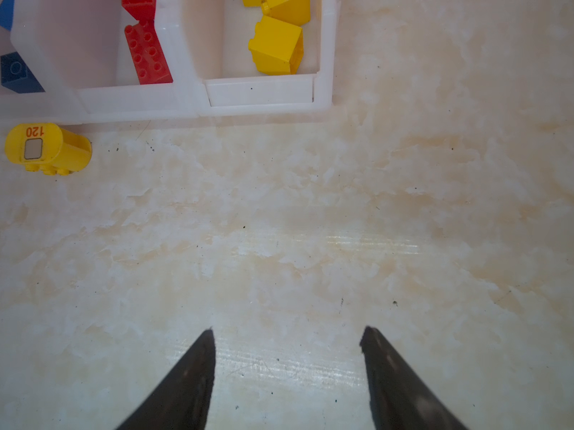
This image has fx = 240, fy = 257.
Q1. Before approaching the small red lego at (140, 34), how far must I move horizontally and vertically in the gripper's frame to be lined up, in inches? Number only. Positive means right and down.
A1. [-5.7, -4.8]

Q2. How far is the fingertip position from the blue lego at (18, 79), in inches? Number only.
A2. 14.3

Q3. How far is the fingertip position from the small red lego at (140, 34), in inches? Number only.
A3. 11.7

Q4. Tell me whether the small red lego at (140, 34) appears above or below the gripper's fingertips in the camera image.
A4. above

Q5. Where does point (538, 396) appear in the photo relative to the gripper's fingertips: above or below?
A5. below

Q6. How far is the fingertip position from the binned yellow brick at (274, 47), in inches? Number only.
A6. 8.4

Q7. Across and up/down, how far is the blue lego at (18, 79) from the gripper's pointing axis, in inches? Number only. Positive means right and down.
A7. [-10.9, -3.3]

